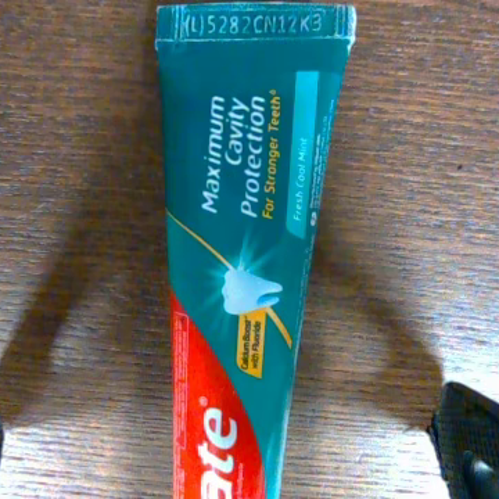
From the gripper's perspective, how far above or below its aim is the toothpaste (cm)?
Up by 6.8 centimetres
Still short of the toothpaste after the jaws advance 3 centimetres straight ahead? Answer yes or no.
No
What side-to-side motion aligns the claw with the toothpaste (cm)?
Right by 0.6 centimetres
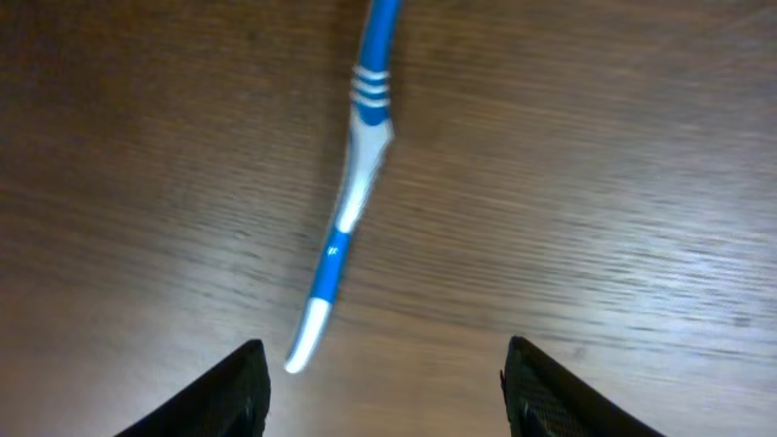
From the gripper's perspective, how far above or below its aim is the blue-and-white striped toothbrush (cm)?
Up by 4.5 centimetres
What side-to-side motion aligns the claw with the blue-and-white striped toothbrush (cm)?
Left by 0.4 centimetres
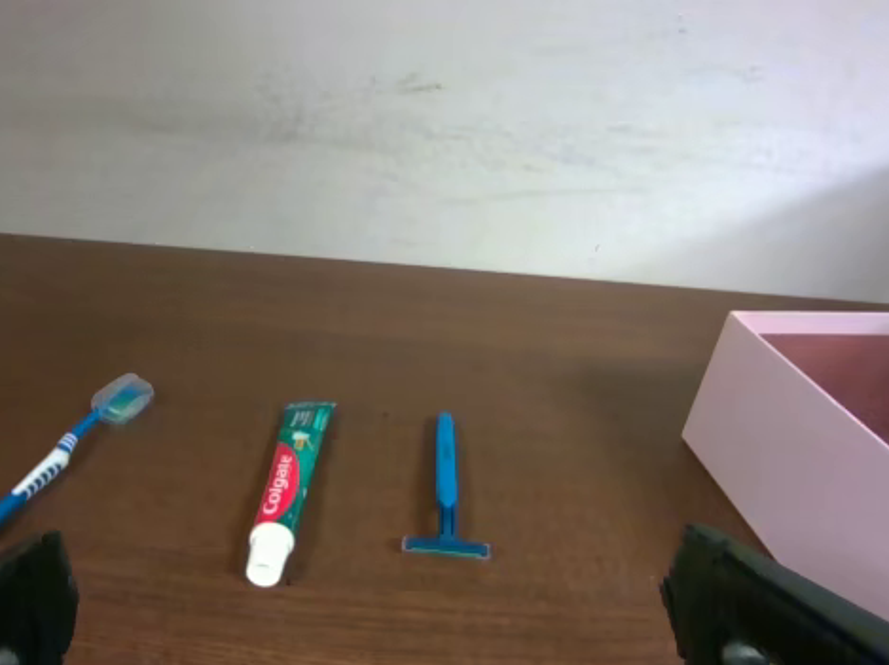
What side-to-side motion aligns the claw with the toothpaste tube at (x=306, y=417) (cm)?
Left by 4.3 centimetres
